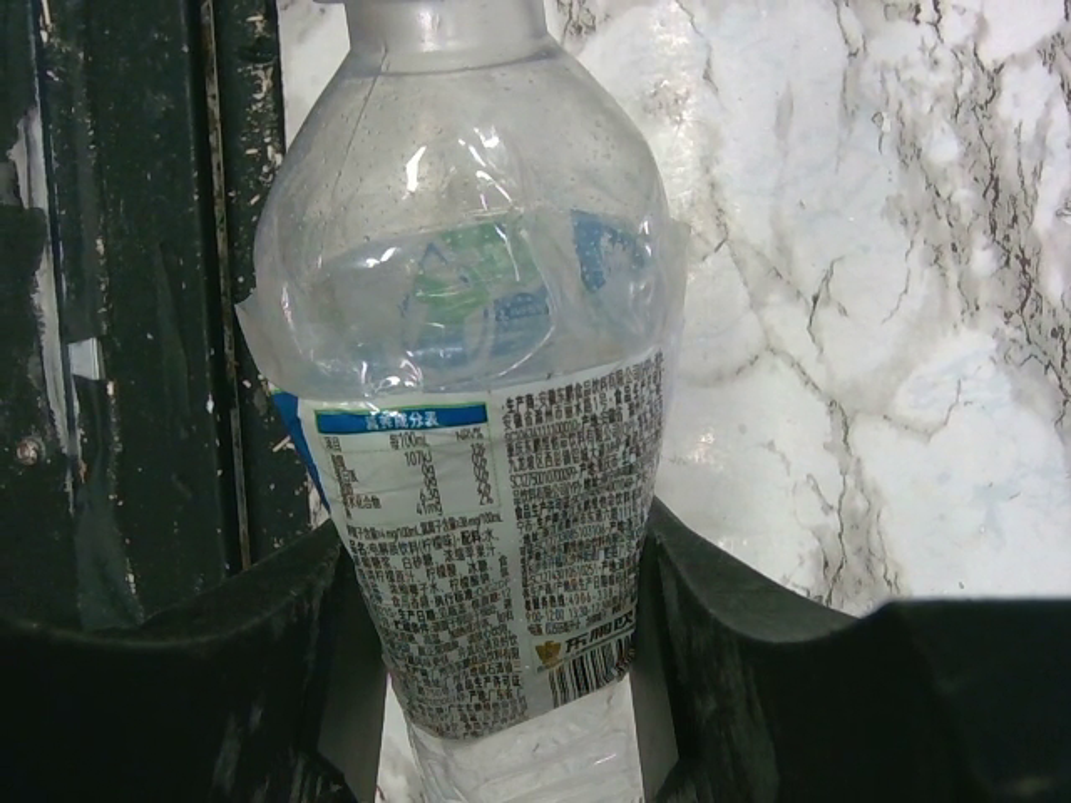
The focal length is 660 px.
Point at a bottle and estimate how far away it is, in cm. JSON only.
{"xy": [459, 317], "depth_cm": 7.9}
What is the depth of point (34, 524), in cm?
26.0
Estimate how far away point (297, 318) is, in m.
0.08
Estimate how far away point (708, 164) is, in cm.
23.2
